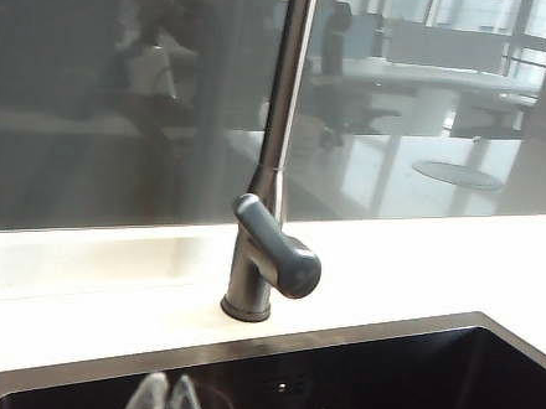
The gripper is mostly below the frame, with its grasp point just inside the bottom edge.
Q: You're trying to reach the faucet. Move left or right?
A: right
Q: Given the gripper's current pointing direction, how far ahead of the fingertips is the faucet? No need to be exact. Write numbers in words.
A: eleven inches
